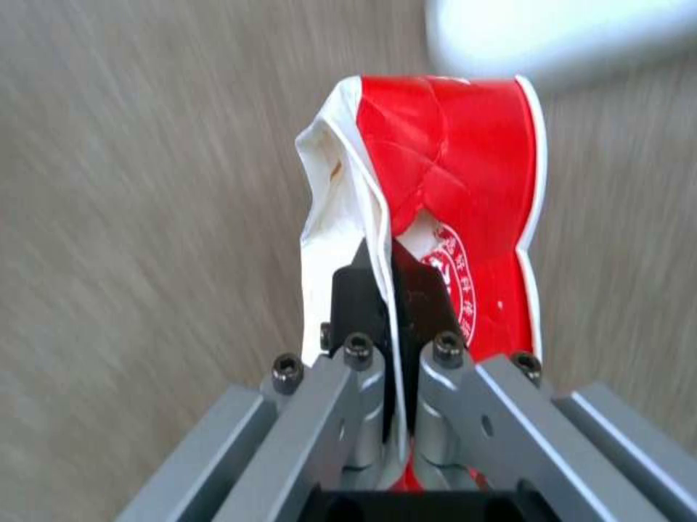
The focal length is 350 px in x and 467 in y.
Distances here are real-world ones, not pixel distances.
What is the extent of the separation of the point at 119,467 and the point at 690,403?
0.302 meters

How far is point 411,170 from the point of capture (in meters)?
0.127

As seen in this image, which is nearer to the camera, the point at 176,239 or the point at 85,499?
the point at 85,499

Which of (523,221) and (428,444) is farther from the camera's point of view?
(523,221)

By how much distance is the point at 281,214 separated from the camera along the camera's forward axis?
0.223 meters

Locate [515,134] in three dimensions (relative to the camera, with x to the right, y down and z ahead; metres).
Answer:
(0.065, -0.037, 0.136)

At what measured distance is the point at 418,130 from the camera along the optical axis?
128mm

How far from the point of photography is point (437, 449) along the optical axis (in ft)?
0.313

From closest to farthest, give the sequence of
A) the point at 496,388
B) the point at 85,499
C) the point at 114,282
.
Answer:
the point at 496,388
the point at 85,499
the point at 114,282

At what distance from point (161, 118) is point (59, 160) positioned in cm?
7.0

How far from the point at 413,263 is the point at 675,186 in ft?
0.736

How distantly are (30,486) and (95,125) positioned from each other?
17.5 cm

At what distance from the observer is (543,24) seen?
226mm

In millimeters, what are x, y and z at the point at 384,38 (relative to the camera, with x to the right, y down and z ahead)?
(28, -130, 271)

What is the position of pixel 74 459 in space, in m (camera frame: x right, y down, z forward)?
(-0.142, 0.077, 0.179)

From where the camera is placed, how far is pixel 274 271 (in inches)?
8.32

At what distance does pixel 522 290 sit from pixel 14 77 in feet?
1.186

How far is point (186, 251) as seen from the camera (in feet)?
0.707

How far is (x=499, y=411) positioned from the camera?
0.073 m

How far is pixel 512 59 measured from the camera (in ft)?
0.741

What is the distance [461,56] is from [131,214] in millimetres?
232

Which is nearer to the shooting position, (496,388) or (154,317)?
(496,388)

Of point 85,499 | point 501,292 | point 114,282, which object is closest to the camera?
point 501,292
